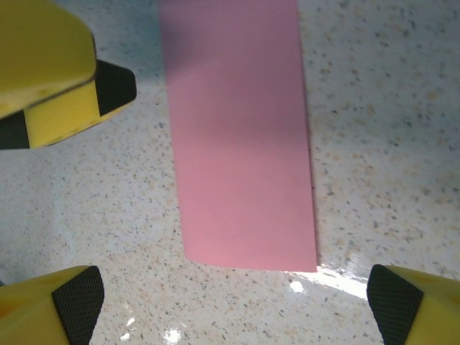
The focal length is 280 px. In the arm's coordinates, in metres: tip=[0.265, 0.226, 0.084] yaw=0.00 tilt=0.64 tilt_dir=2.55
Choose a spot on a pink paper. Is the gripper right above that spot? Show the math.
Pink paper: pixel (232, 50)
Spot straight below the gripper: (307, 222)
Gap right in the image ~ -0.047 m
Gap up in the image ~ 0.101 m
Image right, in the arm's axes = (cos(yaw), sin(yaw)) = (cos(0.00), sin(0.00)) = (1.000, 0.000)
Image up, in the arm's axes = (-sin(yaw), cos(yaw)) = (0.000, 1.000)
Move = gap right * image right + gap up * image up = -0.047 * (1.000, 0.000) + 0.101 * (0.000, 1.000) = (-0.047, 0.101) m
Goal = tip + move = (0.265, 0.226) + (-0.047, 0.101) = (0.218, 0.327) m
Length of the move = sqrt((-0.047)**2 + 0.101**2) = 0.111 m
Lined up (within 0.02 m)? 0.111 >= 0.02, so no
